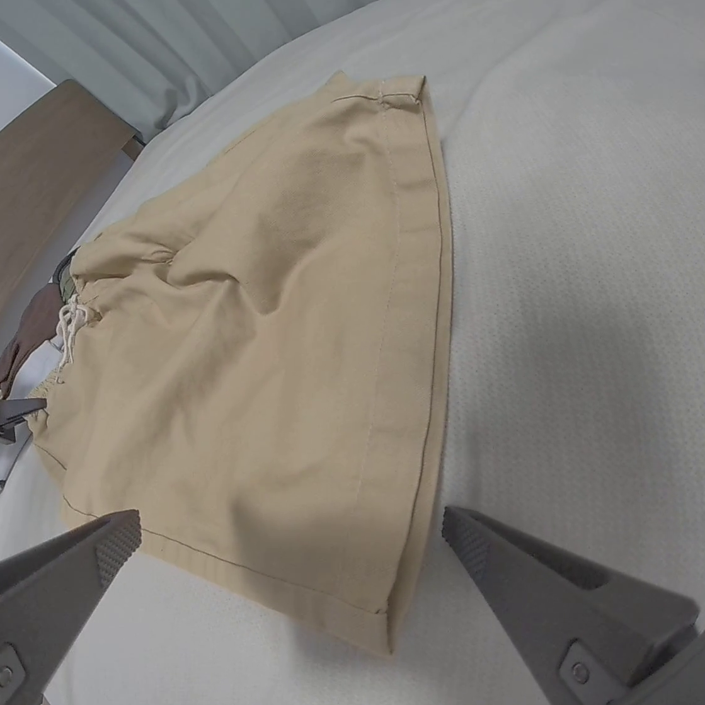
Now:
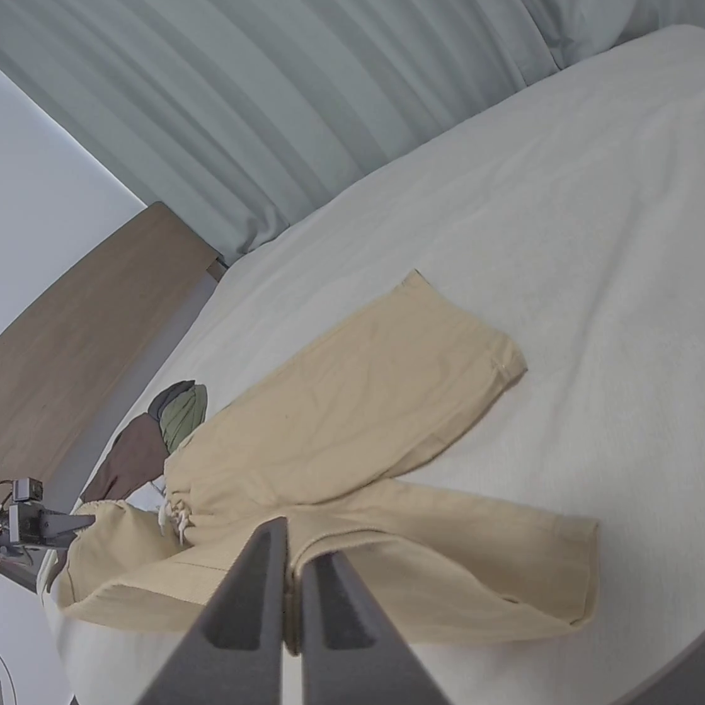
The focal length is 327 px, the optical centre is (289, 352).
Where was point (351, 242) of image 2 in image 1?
[265, 88]
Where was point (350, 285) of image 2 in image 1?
[255, 117]
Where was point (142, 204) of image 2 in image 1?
[51, 83]
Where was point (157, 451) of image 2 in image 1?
[56, 310]
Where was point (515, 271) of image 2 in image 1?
[415, 66]
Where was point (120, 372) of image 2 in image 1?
[32, 259]
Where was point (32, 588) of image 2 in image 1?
out of view
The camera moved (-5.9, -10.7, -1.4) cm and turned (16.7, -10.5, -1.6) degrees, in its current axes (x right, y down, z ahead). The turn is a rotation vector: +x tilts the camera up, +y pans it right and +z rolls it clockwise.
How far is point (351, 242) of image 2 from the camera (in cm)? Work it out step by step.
In image 1: (265, 88)
Lens distortion: too large to triangulate
Estimated depth: about 67.4 cm
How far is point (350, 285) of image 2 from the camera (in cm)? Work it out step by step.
In image 1: (255, 117)
Lens distortion: too large to triangulate
Estimated depth: about 53.7 cm
